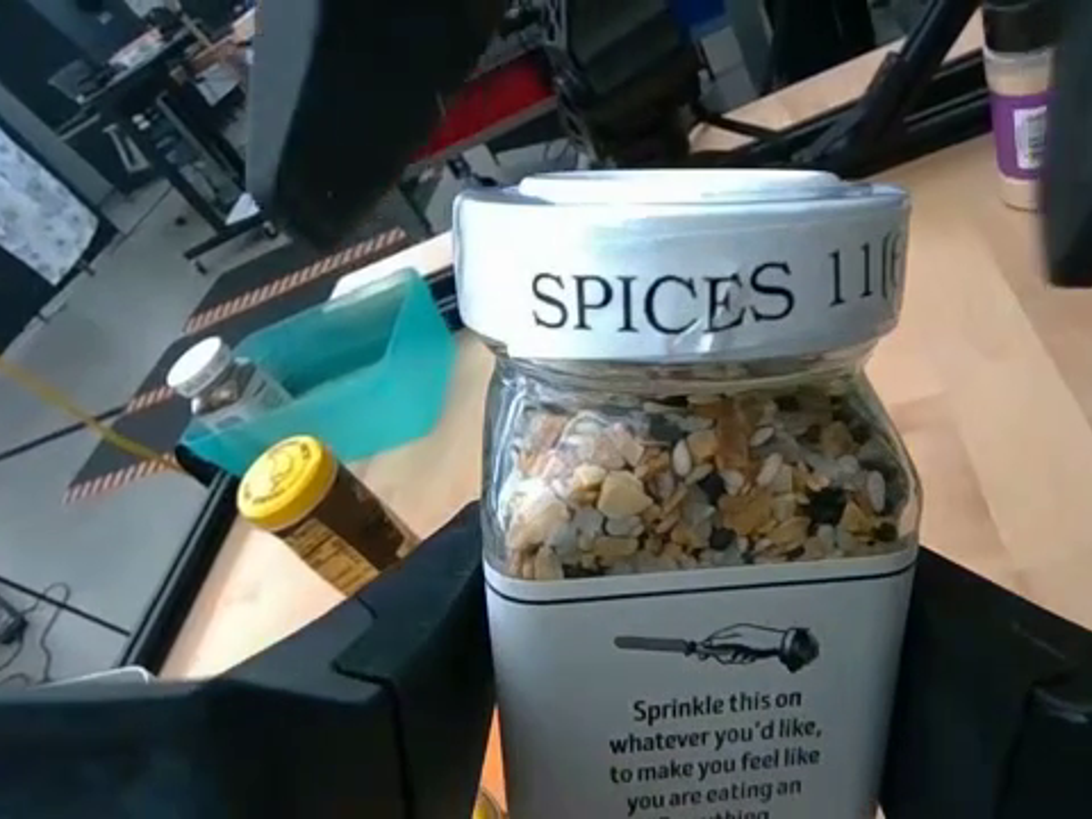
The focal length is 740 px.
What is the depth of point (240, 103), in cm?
435.2
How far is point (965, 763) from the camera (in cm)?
6.7
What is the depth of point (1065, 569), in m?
0.267
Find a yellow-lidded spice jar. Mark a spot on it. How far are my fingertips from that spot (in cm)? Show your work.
Where the fingertips would meet: at (665, 545), depth ≈ 11.0 cm
Yellow-lidded spice jar: at (305, 499), depth ≈ 34.0 cm
Ahead = object depth - fingertip depth = 34.0 - 11.0 = 23.0 cm
Right of the fingertips ≈ -14.5 cm
Down from the fingertips ≈ 1.9 cm
Straight-line distance = sqrt(ahead^2 + right^2 + down^2) = sqrt(23.0^2 + (-14.5)^2 + 1.9^2) = 27.3 cm
